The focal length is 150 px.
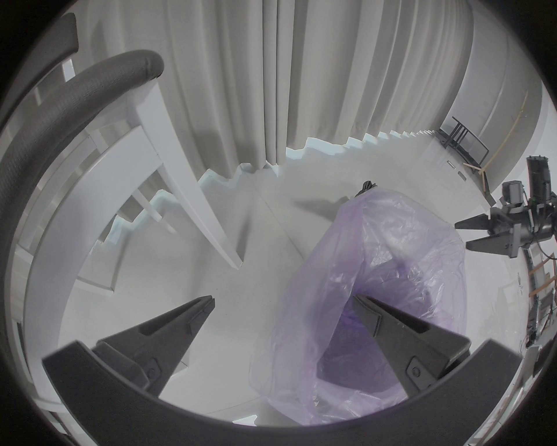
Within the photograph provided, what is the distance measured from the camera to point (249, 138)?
484 millimetres

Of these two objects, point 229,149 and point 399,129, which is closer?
point 229,149

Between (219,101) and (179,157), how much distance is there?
37.3 centimetres

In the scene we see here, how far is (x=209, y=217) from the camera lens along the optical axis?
0.207 meters

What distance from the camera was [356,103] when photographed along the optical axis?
1.719 feet

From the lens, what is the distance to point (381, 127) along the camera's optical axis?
76.1cm

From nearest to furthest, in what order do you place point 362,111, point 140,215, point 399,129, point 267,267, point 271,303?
point 271,303 < point 267,267 < point 140,215 < point 362,111 < point 399,129

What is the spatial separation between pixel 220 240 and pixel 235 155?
1.391 feet

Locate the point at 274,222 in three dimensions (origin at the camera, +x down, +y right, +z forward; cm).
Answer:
(-0.4, -1.1, 49.4)

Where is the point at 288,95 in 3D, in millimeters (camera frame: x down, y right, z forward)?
(-424, 33, 401)

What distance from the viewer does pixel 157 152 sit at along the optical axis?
9.8 cm

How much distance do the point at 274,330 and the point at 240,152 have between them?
611 millimetres

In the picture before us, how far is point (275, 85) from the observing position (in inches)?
13.65

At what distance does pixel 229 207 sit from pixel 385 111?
3.508 ft

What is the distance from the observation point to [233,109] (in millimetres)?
415

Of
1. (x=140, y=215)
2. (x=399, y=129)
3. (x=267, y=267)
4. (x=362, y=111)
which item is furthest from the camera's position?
(x=399, y=129)

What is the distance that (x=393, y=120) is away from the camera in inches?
31.85

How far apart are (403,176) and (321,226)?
0.651m

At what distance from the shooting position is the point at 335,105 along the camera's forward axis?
555mm

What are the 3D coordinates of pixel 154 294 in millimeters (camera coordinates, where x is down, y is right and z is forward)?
(215, -377, 347)

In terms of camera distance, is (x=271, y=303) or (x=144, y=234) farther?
(x=144, y=234)

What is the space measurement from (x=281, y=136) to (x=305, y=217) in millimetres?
310

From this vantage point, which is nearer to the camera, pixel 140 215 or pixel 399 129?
pixel 140 215
